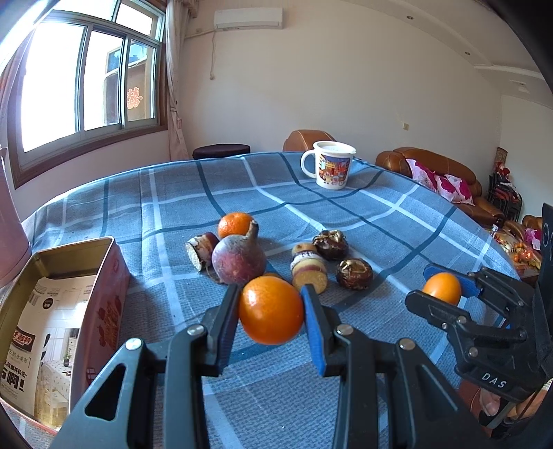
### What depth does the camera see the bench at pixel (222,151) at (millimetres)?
Around 1889 millimeters.

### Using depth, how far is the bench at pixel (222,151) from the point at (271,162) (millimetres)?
roughly 1614 millimeters

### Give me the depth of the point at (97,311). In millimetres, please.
It's roughly 112 millimeters from the lens.

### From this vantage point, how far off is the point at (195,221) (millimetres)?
Somewhere near 310 millimeters.

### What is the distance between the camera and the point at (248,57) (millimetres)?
Its depth is about 1772 millimeters.

